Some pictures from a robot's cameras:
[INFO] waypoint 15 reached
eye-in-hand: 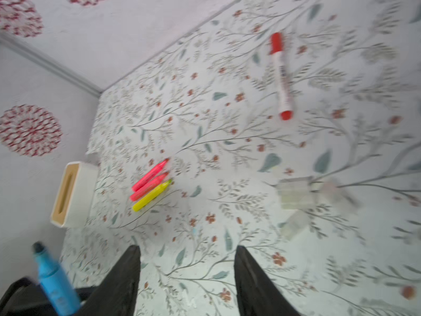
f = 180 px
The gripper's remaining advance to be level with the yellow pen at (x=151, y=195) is 235 millimeters.
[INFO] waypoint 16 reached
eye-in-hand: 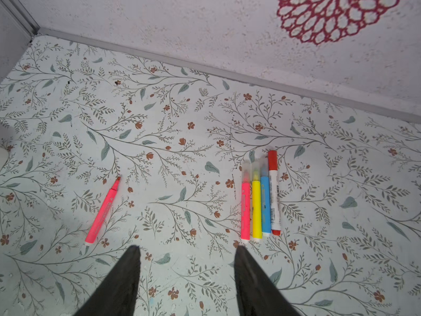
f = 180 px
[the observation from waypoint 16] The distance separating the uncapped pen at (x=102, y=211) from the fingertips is 285 millimeters.
